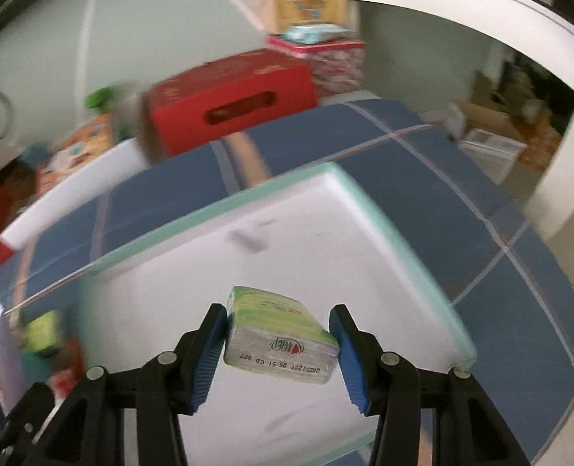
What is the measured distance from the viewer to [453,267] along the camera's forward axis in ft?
0.686

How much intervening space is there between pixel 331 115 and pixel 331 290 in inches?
11.66

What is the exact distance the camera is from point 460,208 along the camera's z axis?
24.6cm

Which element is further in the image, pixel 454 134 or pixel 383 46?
pixel 383 46

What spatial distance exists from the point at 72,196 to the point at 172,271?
0.324 m

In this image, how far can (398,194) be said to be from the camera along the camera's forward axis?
26.6 centimetres

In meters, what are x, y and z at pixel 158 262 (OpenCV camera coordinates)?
(-0.136, 0.031, 0.243)

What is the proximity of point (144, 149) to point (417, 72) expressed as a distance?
1.116 meters

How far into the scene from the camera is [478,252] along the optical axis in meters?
0.214

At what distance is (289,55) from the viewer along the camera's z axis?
1.692 feet

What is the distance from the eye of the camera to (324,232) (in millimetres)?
247

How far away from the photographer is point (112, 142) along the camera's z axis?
1.333 ft

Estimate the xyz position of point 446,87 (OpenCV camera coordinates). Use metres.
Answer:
(0.848, -0.771, 0.983)

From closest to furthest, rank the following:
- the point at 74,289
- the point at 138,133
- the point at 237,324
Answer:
the point at 237,324
the point at 74,289
the point at 138,133

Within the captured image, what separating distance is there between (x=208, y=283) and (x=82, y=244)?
0.227 meters

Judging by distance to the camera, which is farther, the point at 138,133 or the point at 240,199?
the point at 138,133

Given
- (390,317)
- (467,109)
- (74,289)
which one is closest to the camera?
(390,317)

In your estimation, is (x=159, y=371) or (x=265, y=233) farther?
(x=265, y=233)

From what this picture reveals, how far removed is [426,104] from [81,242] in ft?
4.614

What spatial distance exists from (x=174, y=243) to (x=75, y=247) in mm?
193

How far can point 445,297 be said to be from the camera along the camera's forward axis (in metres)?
0.194

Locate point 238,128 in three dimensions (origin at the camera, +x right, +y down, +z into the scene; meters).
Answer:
(-0.094, -0.208, 0.472)

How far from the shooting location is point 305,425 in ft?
0.496
